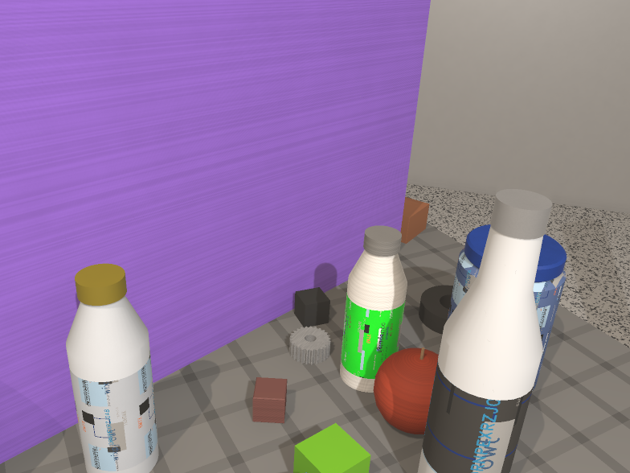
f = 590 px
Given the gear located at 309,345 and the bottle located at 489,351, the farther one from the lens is the gear.
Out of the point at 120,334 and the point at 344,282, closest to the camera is the point at 120,334.
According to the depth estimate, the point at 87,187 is 0.408 meters from the camera.
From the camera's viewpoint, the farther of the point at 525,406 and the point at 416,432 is the point at 416,432.
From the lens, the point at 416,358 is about 0.467 meters away.
